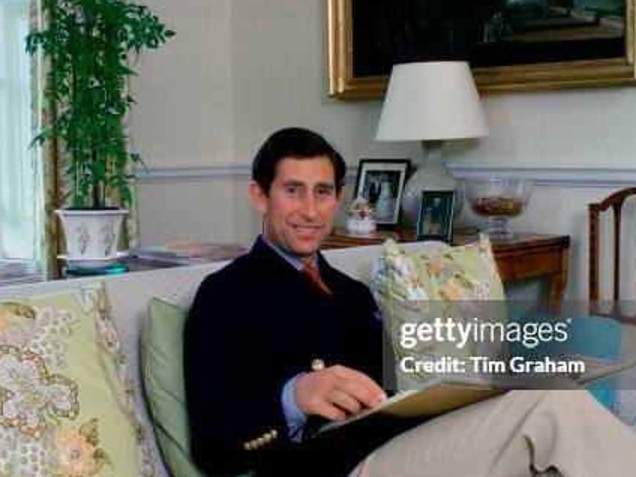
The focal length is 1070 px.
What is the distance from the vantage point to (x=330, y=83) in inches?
178

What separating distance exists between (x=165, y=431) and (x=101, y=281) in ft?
1.03

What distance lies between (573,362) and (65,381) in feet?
4.01

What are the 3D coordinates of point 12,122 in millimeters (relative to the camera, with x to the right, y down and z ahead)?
(-1283, -489, 4495)

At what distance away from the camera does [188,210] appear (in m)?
4.89

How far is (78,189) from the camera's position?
10.2 ft

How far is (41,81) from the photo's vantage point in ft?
13.5

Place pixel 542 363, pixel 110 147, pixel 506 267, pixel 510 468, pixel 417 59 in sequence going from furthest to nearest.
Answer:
pixel 417 59 → pixel 506 267 → pixel 110 147 → pixel 542 363 → pixel 510 468

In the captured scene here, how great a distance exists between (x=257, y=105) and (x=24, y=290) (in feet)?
9.97

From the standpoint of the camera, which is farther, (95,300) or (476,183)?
(476,183)

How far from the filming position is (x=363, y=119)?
4.51 m

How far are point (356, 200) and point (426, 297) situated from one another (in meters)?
1.63

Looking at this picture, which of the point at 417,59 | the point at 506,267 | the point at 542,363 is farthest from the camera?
the point at 417,59

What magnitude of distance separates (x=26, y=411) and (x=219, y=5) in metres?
3.56

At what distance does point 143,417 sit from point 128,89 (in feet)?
9.04

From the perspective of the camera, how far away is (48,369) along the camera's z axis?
1751 millimetres

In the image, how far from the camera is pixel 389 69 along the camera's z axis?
4350 millimetres

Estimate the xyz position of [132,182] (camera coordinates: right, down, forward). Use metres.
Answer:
(-0.77, -0.23, 4.47)

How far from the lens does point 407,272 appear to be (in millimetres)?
2476

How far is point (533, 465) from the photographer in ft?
5.94

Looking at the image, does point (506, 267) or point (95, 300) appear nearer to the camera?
point (95, 300)

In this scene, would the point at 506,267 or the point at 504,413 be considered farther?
the point at 506,267

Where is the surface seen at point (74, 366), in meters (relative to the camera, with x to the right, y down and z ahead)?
(-0.41, 0.21, 1.79)
